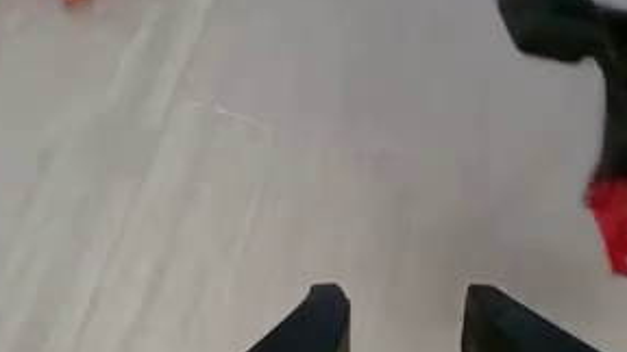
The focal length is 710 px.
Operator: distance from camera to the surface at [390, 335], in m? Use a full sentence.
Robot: From the viewpoint of this photo, the surface at [390, 335] is 0.390 meters away.
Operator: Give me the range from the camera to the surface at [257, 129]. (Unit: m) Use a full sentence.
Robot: The estimated depth of the surface at [257, 129] from the camera is 0.441 meters.
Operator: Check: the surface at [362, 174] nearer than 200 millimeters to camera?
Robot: No.
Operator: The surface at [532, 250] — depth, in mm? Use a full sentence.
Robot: The surface at [532, 250] has a depth from the camera of 432 millimeters.
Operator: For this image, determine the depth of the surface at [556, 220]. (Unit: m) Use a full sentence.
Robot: In camera coordinates, the surface at [556, 220] has a depth of 0.447 meters.
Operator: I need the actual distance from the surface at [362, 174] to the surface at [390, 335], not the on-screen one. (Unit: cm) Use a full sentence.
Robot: The direct distance between the surface at [362, 174] and the surface at [390, 335] works out to 10.2 centimeters.
